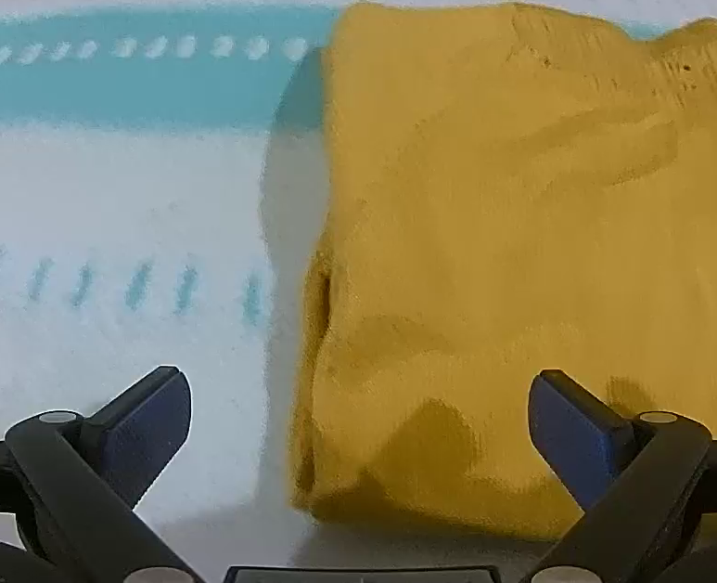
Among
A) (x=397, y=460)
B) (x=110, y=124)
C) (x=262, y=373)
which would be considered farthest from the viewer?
(x=110, y=124)

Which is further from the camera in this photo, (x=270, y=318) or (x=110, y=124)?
(x=110, y=124)

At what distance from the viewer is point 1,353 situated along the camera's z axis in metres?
0.203

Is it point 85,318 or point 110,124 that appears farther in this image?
point 110,124

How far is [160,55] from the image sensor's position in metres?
0.298

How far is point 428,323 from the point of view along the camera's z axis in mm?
195

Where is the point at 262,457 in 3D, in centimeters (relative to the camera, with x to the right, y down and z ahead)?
(-2.7, 4.7, 19.0)

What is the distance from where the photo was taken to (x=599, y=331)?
20.5cm

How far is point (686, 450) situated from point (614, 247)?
0.145 metres

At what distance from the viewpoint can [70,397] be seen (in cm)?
19.7

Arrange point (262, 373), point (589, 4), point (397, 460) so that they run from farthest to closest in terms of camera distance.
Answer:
point (589, 4), point (262, 373), point (397, 460)

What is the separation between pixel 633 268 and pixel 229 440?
0.458 ft

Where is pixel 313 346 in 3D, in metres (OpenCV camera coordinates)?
(-0.013, 0.016, 0.200)

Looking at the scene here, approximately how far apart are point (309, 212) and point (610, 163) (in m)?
0.114

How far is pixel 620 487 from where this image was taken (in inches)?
3.25

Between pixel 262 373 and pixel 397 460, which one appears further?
pixel 262 373

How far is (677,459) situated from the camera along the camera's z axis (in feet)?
0.291

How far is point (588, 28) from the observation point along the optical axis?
11.98 inches

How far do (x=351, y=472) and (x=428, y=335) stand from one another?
45 mm

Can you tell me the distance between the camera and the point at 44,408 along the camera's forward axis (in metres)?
0.194

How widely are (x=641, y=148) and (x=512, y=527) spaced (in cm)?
16.0

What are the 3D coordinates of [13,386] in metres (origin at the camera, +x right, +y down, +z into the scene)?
(-0.107, 0.031, 0.197)
